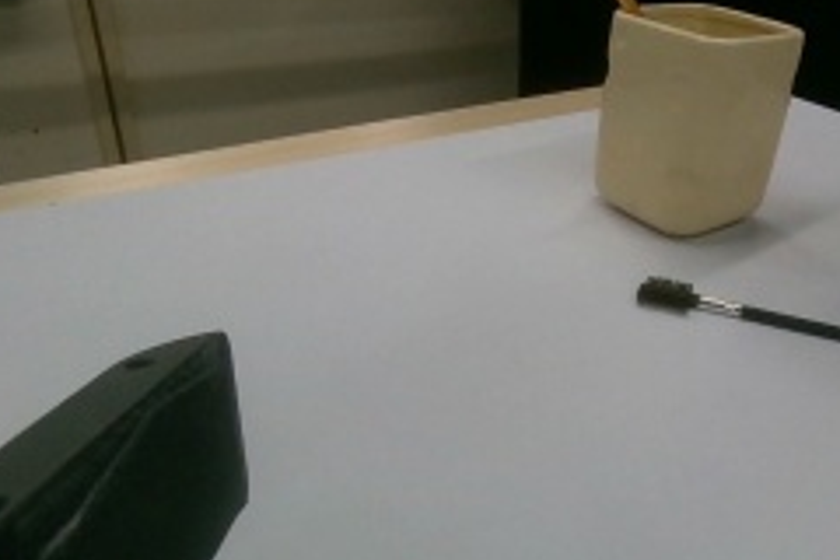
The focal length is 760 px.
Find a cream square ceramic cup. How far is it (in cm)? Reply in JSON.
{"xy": [694, 96], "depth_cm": 37.8}
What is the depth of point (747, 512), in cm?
25.1
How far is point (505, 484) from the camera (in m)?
0.25
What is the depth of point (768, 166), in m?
0.43
